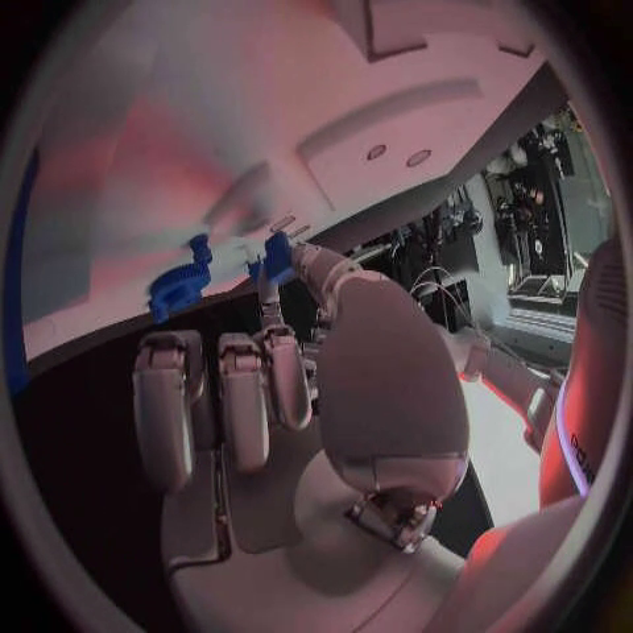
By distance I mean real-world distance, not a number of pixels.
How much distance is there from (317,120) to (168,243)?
0.340 feet

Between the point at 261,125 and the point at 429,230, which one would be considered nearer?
the point at 261,125

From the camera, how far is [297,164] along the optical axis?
86mm

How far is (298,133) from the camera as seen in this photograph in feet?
0.217

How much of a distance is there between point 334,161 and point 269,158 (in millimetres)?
35

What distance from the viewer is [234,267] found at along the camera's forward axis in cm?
20.2

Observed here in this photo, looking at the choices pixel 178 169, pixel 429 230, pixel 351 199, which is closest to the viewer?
pixel 178 169

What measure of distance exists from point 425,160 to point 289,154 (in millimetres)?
116

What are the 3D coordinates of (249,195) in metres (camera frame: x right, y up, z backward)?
(-0.034, 0.053, -0.086)

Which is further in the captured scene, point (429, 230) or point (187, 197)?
point (429, 230)

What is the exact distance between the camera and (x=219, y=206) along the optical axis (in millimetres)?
88

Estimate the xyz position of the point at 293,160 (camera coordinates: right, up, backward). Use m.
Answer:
(-0.010, 0.068, -0.082)

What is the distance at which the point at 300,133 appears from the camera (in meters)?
0.067

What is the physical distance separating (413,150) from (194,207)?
0.142m

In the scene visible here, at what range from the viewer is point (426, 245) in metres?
0.572

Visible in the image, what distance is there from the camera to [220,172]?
2.63 inches

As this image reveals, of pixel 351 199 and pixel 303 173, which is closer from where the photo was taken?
pixel 303 173

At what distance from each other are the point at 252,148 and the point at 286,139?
1.6cm

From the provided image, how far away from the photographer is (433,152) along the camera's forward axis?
9.7 centimetres

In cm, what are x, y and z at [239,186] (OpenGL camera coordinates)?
(-3.9, 5.6, -8.1)

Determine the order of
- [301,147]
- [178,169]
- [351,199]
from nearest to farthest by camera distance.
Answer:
[178,169] → [301,147] → [351,199]

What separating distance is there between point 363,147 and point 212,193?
83mm

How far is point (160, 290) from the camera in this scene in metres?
0.119
